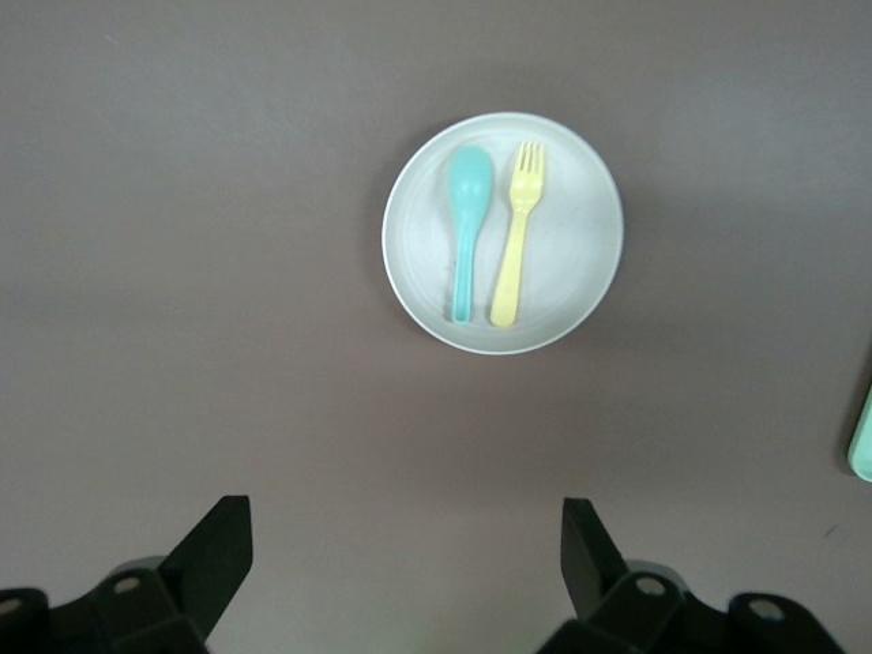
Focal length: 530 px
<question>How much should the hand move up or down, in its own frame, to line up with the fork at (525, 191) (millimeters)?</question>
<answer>up by 153 mm</answer>
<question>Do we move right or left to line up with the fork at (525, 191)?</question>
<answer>right</answer>
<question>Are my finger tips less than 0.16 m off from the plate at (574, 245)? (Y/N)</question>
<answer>N</answer>
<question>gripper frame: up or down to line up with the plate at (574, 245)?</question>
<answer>up</answer>
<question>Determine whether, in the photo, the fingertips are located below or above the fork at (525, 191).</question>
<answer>below</answer>
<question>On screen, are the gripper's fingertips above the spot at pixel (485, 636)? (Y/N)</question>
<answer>Y</answer>
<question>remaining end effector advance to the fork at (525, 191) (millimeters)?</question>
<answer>278 mm</answer>
